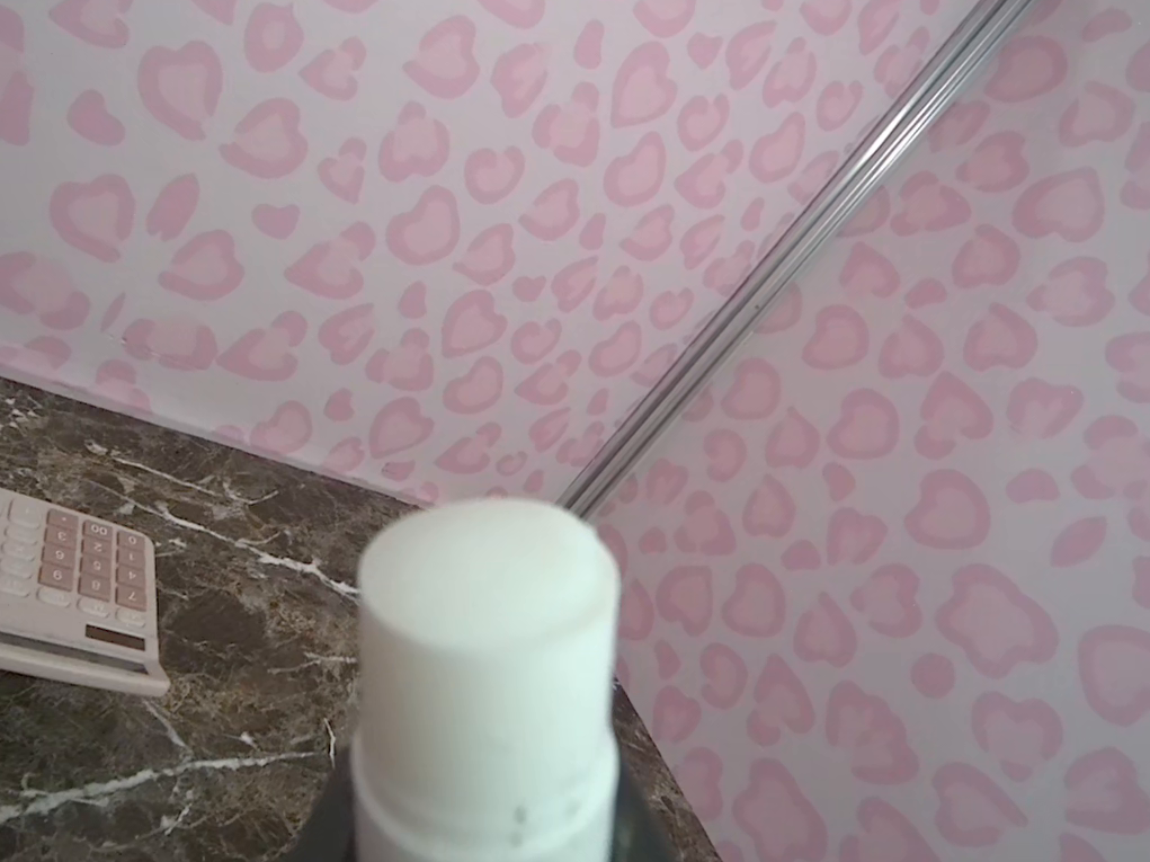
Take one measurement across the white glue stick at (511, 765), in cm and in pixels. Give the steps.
Real size ≈ 2.3 cm
Endpoints: (351, 764), (617, 766)
Apparent size = √((617 − 351)² + (766 − 764)²) = 266 px
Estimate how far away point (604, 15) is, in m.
0.65
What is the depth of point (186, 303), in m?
0.62
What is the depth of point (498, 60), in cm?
62.9
